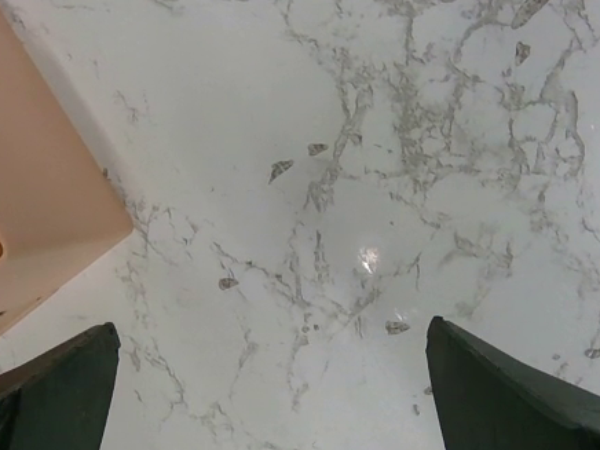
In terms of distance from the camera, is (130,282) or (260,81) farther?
(130,282)

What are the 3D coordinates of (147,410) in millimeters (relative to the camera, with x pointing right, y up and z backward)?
(-85, -104, -290)

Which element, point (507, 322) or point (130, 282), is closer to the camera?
point (507, 322)

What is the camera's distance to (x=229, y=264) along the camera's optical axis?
269 millimetres

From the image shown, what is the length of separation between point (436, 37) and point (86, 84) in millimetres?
173

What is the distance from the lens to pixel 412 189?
9.55 inches

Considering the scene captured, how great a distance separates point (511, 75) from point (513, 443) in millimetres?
174

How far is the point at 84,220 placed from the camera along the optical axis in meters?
0.245

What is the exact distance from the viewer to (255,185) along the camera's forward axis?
261 mm

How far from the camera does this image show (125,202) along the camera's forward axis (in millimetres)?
280

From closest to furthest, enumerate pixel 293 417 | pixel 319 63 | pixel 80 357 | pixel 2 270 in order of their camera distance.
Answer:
1. pixel 80 357
2. pixel 2 270
3. pixel 319 63
4. pixel 293 417

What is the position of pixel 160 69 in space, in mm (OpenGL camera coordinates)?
(-69, 76, -267)

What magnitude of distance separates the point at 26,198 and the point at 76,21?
109 millimetres

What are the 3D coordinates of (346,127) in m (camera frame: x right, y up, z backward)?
(0.020, 0.043, -0.247)

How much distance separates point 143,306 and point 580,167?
0.710ft

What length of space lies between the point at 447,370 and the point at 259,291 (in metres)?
0.147

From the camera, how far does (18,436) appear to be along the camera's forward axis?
0.087 meters

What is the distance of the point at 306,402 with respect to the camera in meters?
0.266

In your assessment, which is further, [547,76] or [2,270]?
[547,76]

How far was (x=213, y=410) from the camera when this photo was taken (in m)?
0.280

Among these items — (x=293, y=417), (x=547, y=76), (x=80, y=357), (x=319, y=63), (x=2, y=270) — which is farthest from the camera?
(x=293, y=417)

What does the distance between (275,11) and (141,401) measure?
21.3 cm

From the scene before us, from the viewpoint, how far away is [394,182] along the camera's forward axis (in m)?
0.245
